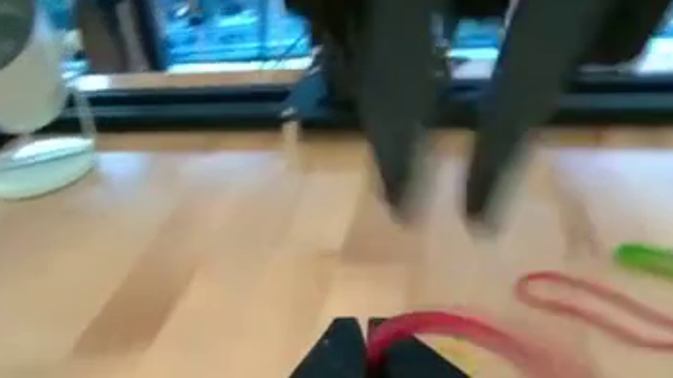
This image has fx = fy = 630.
The camera sees the spot at pixel <436, 234> at a depth of 0.426 metres.
Measured from the camera, the spot at pixel <56, 317> is 0.376 metres away.
Comparing the spot at pixel <440, 31> and the spot at pixel <120, 189>, the smaller distance from the camera belongs to the spot at pixel <440, 31>.
distance from the spot at pixel <614, 182> to the spot at pixel <56, 317> is roughly 0.394 metres
The picture puts the spot at pixel <265, 286> at a depth of 0.389 metres.
Going straight from the spot at pixel <12, 110> to the spot at pixel <120, 189> covers 0.107 metres.
The depth of the spot at pixel <614, 182> is 0.465 metres.
The distance between the lens and the spot at pixel <12, 110> is 0.496 metres.
